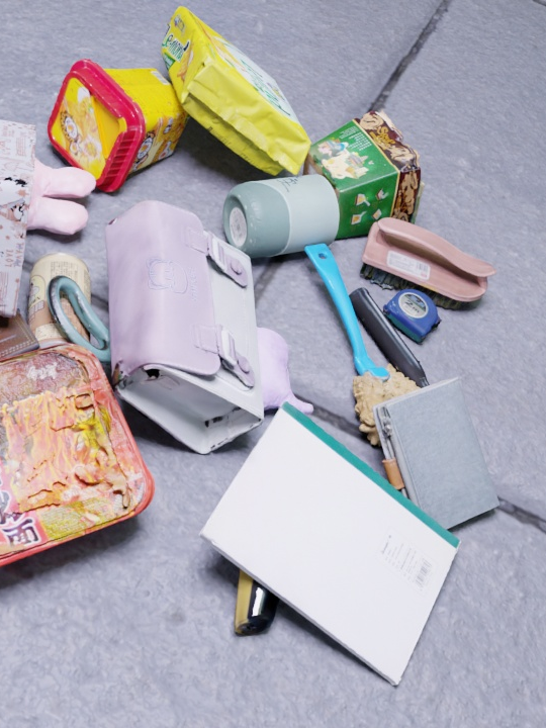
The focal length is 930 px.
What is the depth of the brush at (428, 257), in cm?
103.5
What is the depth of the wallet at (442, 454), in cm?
87.3
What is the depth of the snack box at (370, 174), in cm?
107.3
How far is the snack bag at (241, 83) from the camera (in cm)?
106.4
